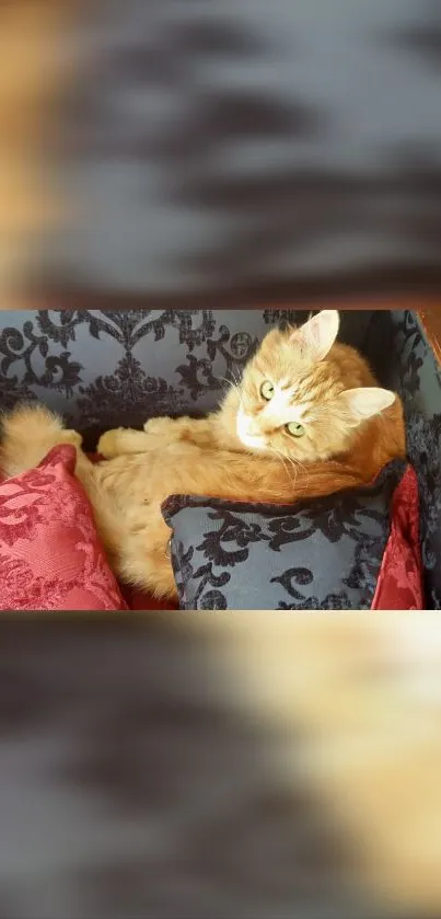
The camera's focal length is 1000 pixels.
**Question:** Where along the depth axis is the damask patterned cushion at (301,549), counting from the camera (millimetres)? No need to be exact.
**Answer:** 883

